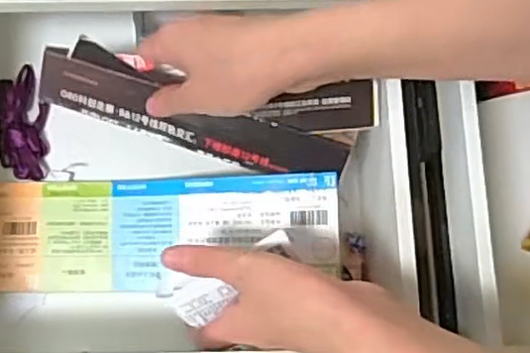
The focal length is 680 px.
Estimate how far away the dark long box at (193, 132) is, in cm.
43.6
